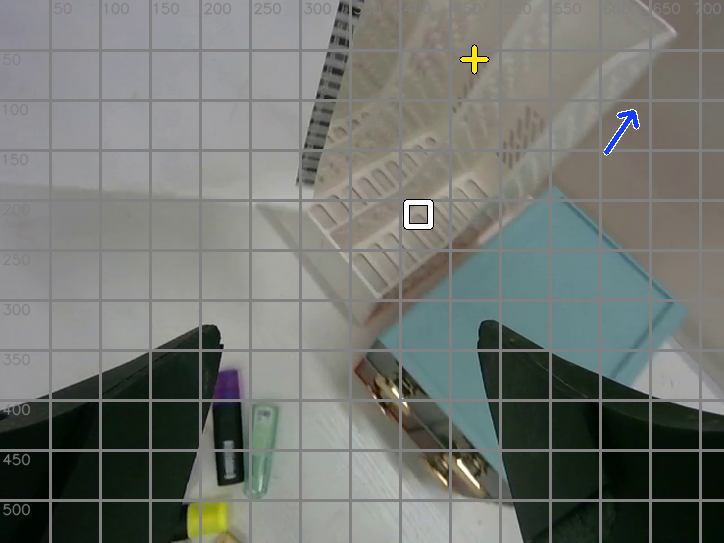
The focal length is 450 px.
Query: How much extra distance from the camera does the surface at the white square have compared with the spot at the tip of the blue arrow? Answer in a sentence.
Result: From the camera, the surface at the white square is more distant than the spot at the tip of the blue arrow by 10.1 centimeters.
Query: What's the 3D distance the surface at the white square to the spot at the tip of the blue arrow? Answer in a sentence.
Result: The direct distance between the surface at the white square and the spot at the tip of the blue arrow works out to 24.9 centimeters.
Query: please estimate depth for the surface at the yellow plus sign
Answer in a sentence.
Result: Along the camera's viewing axis, the surface at the yellow plus sign is 47.9 centimeters out.
